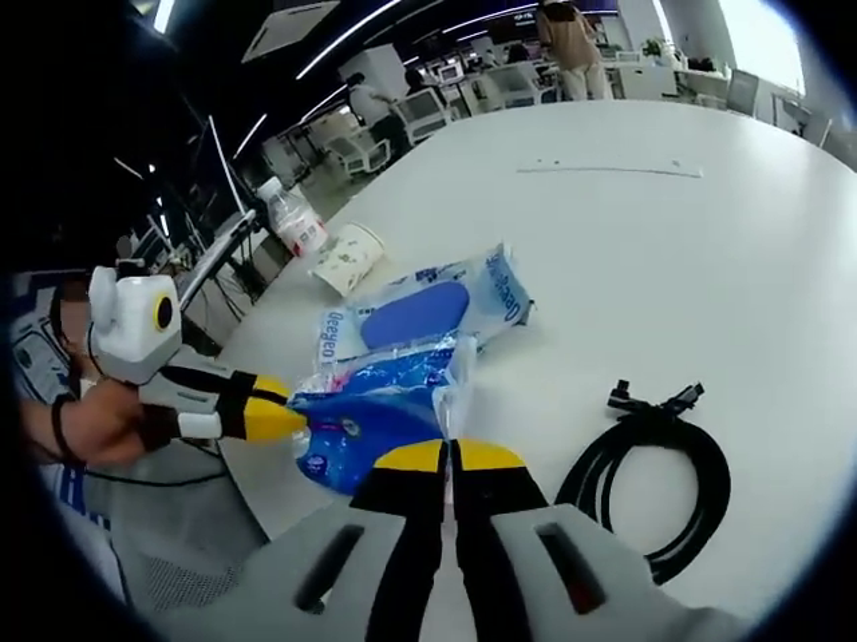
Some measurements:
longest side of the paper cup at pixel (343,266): 8.1 centimeters
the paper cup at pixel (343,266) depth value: 31.8 centimeters
